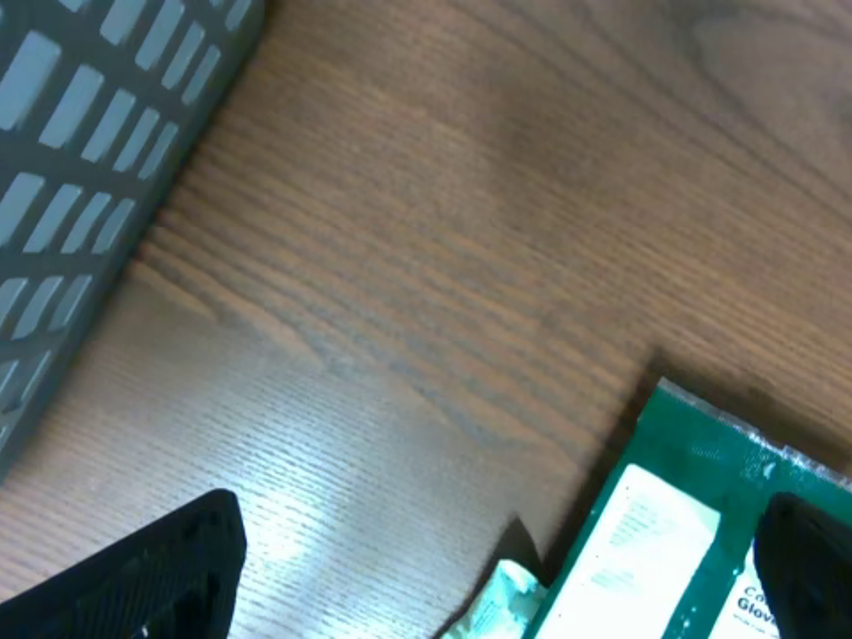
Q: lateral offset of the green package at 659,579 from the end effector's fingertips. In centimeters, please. 7.9 cm right.
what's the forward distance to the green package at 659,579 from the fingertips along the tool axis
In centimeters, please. 12.3 cm.
